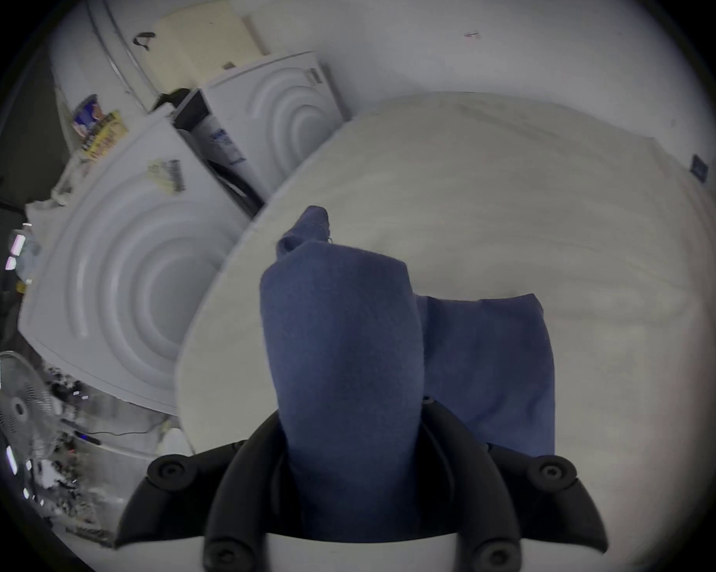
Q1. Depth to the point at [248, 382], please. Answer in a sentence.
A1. Measured from the camera, the point at [248, 382] is 21.4 cm away.

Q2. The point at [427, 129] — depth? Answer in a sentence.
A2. The point at [427, 129] appears at a camera distance of 36.5 cm.

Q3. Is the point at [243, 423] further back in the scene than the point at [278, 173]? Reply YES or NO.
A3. NO

